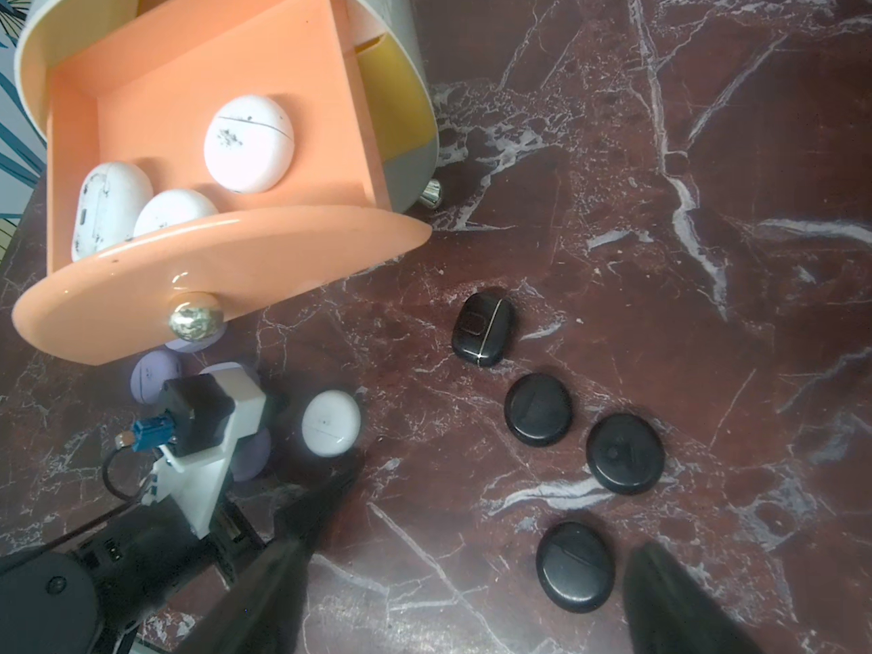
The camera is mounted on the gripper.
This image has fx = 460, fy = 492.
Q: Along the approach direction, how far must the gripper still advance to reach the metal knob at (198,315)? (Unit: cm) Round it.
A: 12 cm
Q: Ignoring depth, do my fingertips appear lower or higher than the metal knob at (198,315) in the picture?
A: lower
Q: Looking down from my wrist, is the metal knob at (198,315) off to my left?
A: yes
